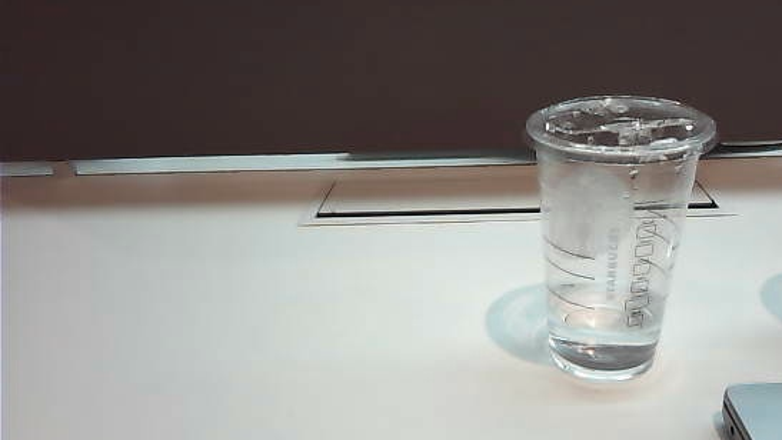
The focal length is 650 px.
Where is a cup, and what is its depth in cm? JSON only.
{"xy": [618, 157], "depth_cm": 30.3}
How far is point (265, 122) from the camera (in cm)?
69.3
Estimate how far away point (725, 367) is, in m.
0.39
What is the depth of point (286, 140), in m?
0.70
